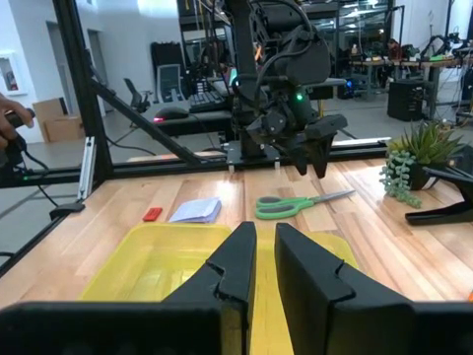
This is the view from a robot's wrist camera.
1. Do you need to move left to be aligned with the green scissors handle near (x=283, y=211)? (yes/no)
no
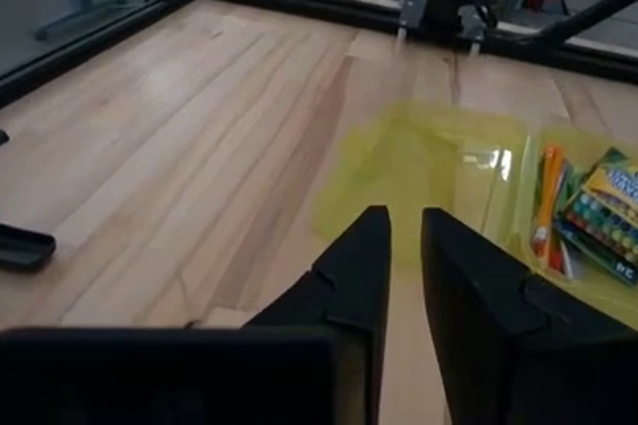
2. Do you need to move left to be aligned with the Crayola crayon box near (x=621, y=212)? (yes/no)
no
